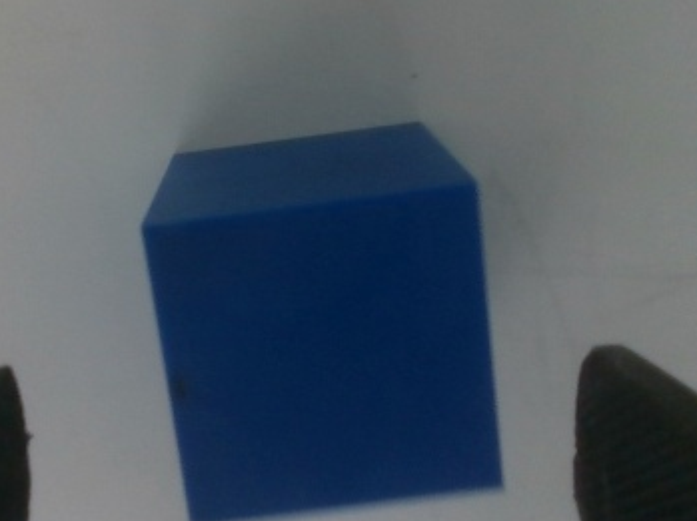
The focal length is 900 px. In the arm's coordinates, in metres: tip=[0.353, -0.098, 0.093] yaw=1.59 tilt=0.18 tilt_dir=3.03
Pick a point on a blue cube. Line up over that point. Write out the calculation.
Blue cube: at (324, 318)
Going straight down, the gripper lands at: (310, 365)
Error right in the picture ~ 0.002 m
Error up in the picture ~ 0.007 m
Picture right, in the arm's axes = (cos(yaw), sin(yaw)) = (cos(1.59), sin(1.59)) = (-0.019, 1.000)
Picture up, in the arm's axes = (-sin(yaw), cos(yaw)) = (-1.000, -0.019)
Move = error right * picture right + error up * picture up = 0.002 * (-0.019, 1.000) + 0.007 * (-1.000, -0.019) = (-0.007, 0.002) m
Target = tip + move = (0.353, -0.098) + (-0.007, 0.002) = (0.346, -0.096) m
Length of the move = sqrt((-0.007)**2 + 0.002**2) = 0.007 m
Lined up before moving (within 0.02 m)? 0.007 < 0.02, so yes
